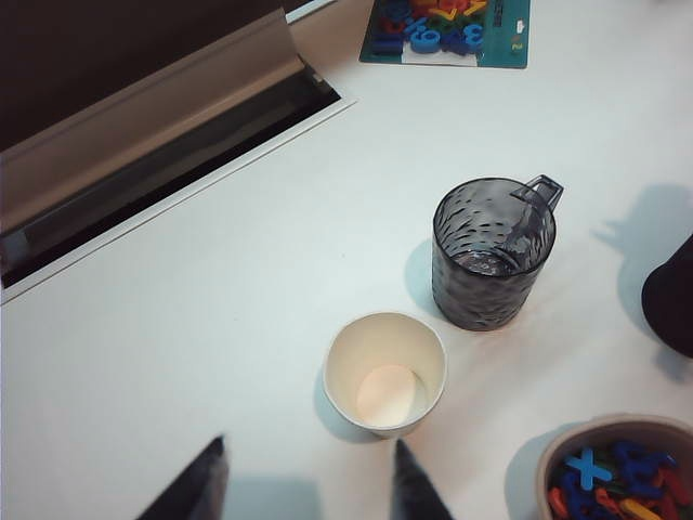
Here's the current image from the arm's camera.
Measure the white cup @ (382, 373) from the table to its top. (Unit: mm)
80 mm

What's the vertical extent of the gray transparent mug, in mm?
98 mm

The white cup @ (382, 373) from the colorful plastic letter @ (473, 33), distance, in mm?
386 mm

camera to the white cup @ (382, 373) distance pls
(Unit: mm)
371 mm

